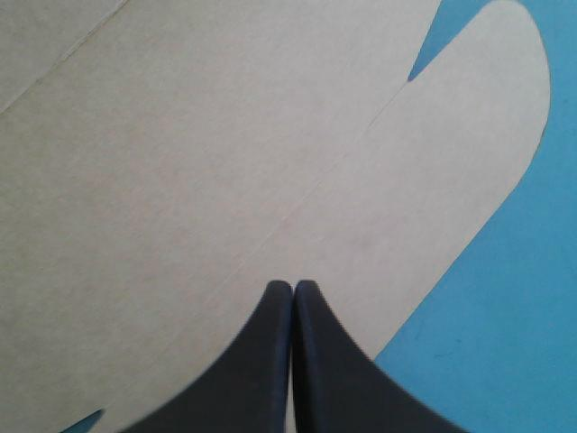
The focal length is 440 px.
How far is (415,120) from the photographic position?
0.347 meters

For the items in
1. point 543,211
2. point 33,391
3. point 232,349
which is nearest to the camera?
point 232,349

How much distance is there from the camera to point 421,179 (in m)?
0.333

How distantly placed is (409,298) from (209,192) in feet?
0.508

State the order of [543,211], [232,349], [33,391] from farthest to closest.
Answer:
1. [543,211]
2. [33,391]
3. [232,349]

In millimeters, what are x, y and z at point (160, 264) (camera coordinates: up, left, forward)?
(-45, 82, 289)

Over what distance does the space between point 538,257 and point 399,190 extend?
0.111 metres

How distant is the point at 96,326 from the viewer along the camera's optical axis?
0.273 metres

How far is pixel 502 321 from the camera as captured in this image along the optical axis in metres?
0.308

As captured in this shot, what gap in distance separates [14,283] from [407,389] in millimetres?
251

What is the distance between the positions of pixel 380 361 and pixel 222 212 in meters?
0.142

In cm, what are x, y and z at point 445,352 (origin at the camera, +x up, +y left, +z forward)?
(-10.4, -10.5, 29.6)

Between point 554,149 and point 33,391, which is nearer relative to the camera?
point 33,391

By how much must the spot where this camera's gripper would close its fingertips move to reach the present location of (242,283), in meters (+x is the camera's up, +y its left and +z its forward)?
(-0.026, 0.031, 0.170)

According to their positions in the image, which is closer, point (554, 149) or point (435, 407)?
point (435, 407)

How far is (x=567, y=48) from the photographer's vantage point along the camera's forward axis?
1.279 ft

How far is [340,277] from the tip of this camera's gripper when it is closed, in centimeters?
18.5

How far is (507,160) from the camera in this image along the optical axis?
348 millimetres

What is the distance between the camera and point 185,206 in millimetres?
301

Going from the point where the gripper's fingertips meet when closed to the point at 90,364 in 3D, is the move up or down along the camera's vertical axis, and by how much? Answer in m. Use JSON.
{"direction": "down", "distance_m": 0.068}

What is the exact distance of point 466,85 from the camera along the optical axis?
36.3cm

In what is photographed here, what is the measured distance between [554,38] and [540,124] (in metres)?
0.090

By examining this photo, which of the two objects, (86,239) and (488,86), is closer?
(86,239)

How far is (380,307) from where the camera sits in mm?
301

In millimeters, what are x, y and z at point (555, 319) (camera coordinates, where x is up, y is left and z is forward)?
(-87, -187, 313)

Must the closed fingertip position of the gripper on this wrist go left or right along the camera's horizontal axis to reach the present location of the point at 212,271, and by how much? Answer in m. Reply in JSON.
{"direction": "left", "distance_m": 0.051}

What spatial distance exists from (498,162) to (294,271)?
7.14 inches
